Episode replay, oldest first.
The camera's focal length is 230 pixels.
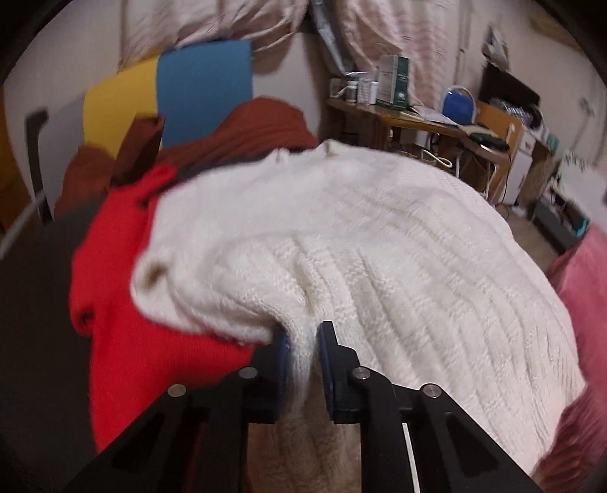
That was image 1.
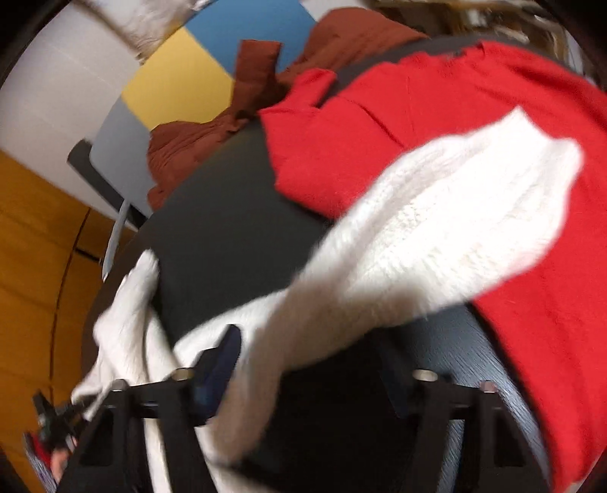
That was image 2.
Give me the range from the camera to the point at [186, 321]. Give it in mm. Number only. 217
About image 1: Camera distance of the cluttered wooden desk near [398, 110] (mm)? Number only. 768
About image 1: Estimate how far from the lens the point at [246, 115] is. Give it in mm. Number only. 489
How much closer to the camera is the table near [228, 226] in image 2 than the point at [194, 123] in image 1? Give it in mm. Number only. 449
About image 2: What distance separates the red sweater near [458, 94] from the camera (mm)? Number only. 148
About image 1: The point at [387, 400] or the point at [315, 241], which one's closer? point at [387, 400]
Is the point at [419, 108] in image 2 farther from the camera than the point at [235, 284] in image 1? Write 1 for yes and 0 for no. 1
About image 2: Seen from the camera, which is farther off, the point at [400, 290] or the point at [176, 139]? point at [176, 139]
